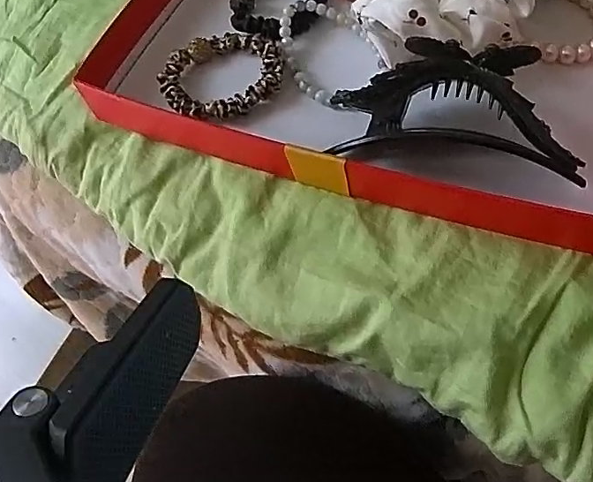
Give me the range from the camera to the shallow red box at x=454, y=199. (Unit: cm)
Somewhere near 19.5 centimeters.
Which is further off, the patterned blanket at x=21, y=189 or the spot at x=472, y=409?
The patterned blanket at x=21, y=189 is further.
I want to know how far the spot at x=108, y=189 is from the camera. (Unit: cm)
Estimated at 26.8 centimeters.
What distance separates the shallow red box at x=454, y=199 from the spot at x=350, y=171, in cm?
4.0 centimeters
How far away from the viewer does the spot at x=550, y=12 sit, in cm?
Depth: 24.6 centimeters.
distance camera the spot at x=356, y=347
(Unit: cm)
Looks like 21.0 centimeters.
